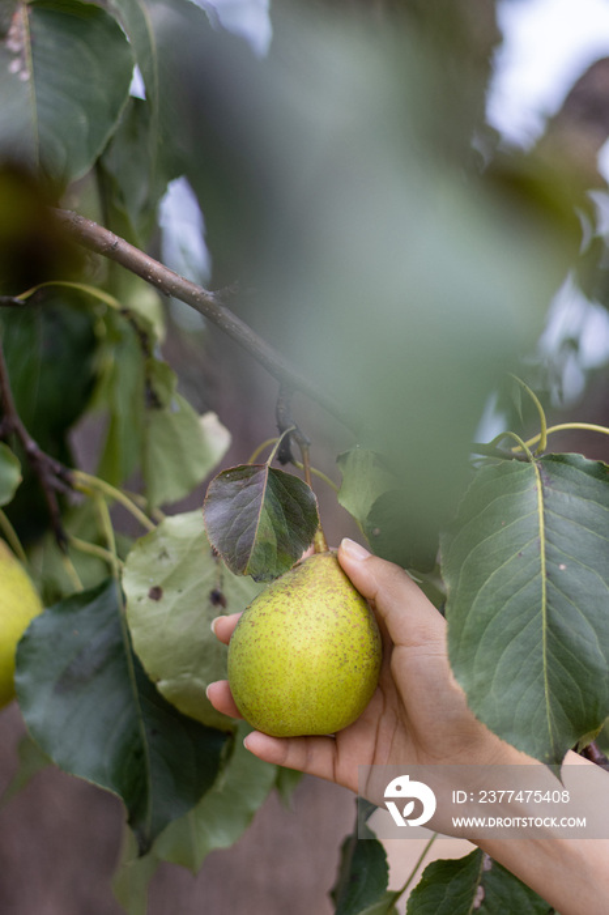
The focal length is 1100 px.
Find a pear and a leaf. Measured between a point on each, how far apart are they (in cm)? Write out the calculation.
Pear: at (305, 652), depth: about 41.4 cm
Leaf: at (110, 714), depth: about 53.8 cm
Difference in the image plane: about 10.8 cm
Depth difference = 53.8 - 41.4 = 12.4 cm
Straight-line distance = sqrt(difference in the image plane^2 + depth difference^2) = sqrt(10.8^2 + 12.4^2) = 16.4 cm
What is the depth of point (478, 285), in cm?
23.9
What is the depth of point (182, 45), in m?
0.53
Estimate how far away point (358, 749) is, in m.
0.50
